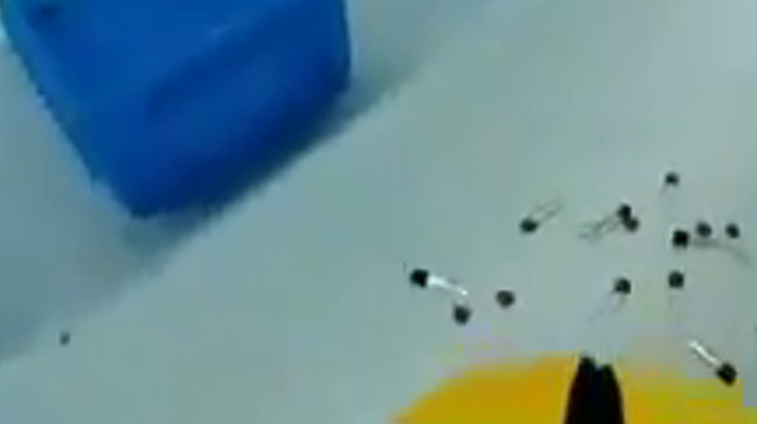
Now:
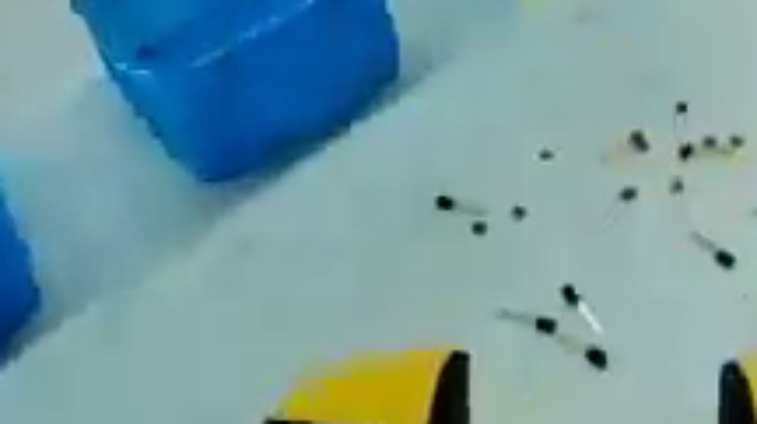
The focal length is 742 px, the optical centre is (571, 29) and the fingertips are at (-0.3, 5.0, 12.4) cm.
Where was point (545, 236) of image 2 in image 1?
[536, 330]
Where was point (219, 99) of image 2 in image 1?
[148, 120]
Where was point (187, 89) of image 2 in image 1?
[112, 107]
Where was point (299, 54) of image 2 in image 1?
[244, 73]
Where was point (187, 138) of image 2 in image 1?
[109, 158]
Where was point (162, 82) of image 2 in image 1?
[78, 82]
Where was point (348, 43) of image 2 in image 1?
[299, 59]
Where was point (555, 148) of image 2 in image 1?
[539, 217]
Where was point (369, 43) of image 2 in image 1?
[322, 59]
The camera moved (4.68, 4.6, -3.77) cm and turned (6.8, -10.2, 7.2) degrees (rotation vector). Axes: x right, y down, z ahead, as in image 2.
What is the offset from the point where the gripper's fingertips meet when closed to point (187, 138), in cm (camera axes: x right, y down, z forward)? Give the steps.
Same point in image 1: (109, 158)
Lens distortion: too large to triangulate
Estimated depth ≈ 26.2 cm
Right of the camera ≈ -15.1 cm
Down from the camera ≈ 4.3 cm
Offset = (right, down, depth) - fingertips = (-15.1, 4.3, 26.2) - (-0.3, 5.0, 12.4) = (-14.8, -0.7, 13.8) cm
Between the fingers? no
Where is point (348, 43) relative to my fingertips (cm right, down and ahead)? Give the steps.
Same point in image 1: (299, 59)
Lens distortion: small
Corrected for the turn = (299, 59) rotated by (-6.8, 10.2, -7.2) degrees = (449, 169)
Shift in y = 169 - 43 = 126 px
Pixels from centre = 169 - 29 = 140 px
Depth = (focal length · move down - pixels from centre · move ahead) / shift = (742 · 4.6 - 140 · (-3.77)) / 126 = (3413.2 - (-527.8)) / 126 = 3941 / 126 = 31.3 cm
Right of the camera ≈ -9.7 cm
Down from the camera ≈ 0.6 cm
Offset = (right, down, depth) - fingertips = (-9.7, 0.6, 31.3) - (-0.3, 5.0, 12.4) = (-9.4, -4.4, 18.9) cm
Between the fingers? no
